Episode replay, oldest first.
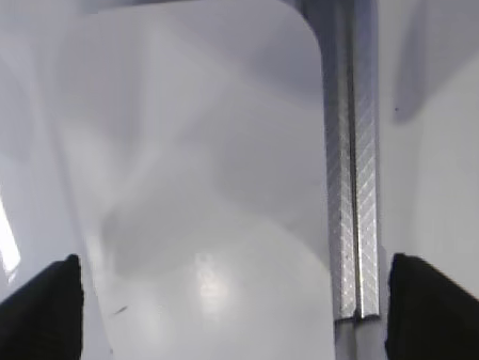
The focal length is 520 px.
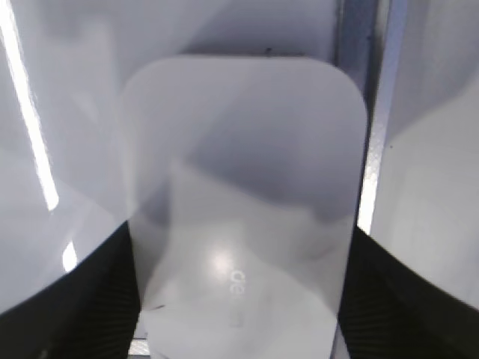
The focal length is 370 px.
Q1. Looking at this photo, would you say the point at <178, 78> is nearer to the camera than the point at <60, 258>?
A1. yes

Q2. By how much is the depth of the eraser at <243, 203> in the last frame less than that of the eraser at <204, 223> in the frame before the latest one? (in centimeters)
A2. 3.1 centimetres

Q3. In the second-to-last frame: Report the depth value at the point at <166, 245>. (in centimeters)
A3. 13.3 centimetres

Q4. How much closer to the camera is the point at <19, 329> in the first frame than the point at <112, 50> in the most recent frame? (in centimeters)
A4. 2.9 centimetres

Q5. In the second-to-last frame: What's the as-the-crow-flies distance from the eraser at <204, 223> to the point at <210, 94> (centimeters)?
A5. 3.2 centimetres

